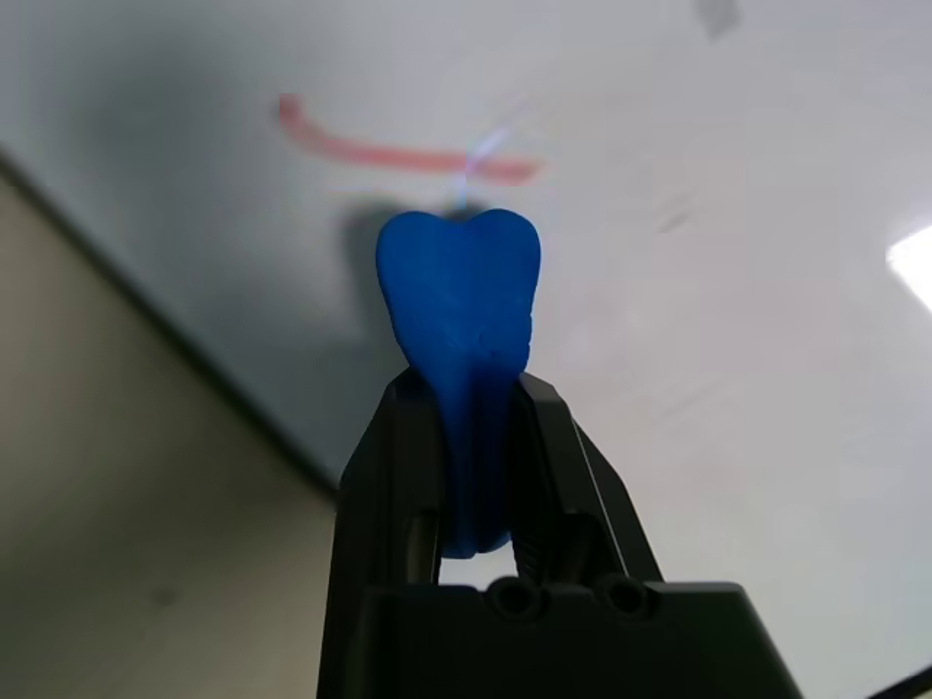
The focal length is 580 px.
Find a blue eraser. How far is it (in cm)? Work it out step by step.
Pixel: (457, 280)
Edge pixels: (458, 222), (458, 557)
Size in pixels = 557 - 222 = 335 px
True size ~ 6.7 cm
Depth = focal length * true size / size in pixels = 580 * 6.7 / 335 = 11.6 cm
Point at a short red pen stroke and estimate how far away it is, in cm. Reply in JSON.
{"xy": [503, 171], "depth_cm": 12.9}
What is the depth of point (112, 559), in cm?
15.2
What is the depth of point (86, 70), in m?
0.128
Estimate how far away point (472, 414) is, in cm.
11.3
